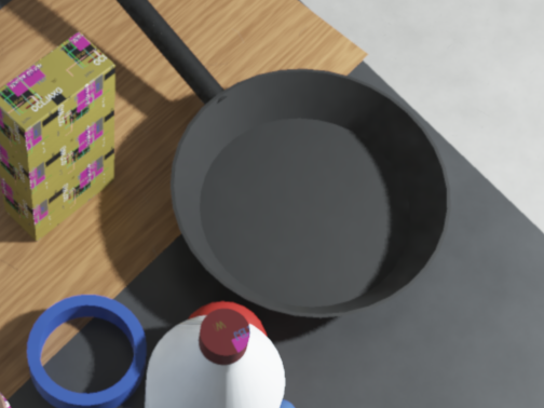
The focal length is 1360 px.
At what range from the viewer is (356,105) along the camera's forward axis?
1220mm

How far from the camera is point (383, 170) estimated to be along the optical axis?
3.996 ft

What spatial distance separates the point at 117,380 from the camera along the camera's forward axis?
1104mm

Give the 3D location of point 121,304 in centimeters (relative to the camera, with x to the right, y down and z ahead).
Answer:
(-12.3, 8.2, 110.9)

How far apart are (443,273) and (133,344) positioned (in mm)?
277

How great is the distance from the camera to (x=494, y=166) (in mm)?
1995

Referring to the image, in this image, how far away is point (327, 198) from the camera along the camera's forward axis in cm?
119.8

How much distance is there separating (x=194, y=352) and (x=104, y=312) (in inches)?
12.16

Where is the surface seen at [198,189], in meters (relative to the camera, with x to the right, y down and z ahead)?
(-0.064, -0.013, 1.183)

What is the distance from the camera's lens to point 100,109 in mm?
1064

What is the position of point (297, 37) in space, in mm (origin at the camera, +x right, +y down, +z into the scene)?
(24, -157, 1280)

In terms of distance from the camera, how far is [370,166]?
1.22 meters

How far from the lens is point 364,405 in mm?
1117

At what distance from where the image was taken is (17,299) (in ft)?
3.70
